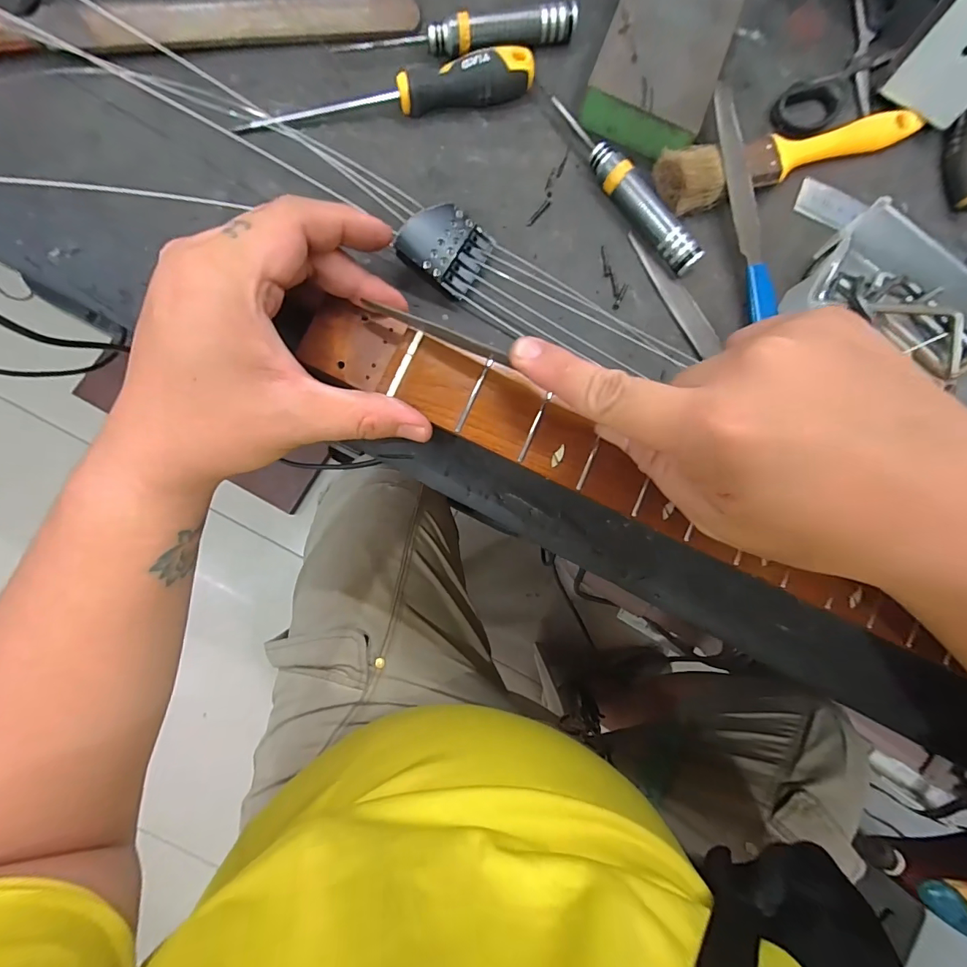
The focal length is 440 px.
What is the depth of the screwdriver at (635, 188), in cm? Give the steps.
Edges: (550, 95), (691, 268)
True size across the line of sight ≈ 13.1 cm
Size in the image = sqrt((691 - 550)^2 + (268 - 95)^2) = 223 px
Depth = focal length * true size / size in the image = 440 * 13.1 / 223 = 25.8 cm
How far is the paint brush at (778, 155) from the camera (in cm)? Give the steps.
Edges: (652, 183), (921, 128)
True size across the line of sight ≈ 16.9 cm
Size in the image = sqrt((921 - 652)^2 + (183 - 128)^2) = 275 px
Depth = focal length * true size / size in the image = 440 * 16.9 / 275 = 27.0 cm
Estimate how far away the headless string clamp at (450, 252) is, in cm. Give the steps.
Edges: (409, 218), (480, 274)
True size across the line of sight ≈ 5.1 cm
Size in the image = sqrt((480 - 409)^2 + (274 - 218)^2) = 90 px
Depth = focal length * true size / size in the image = 440 * 5.1 / 90 = 24.9 cm
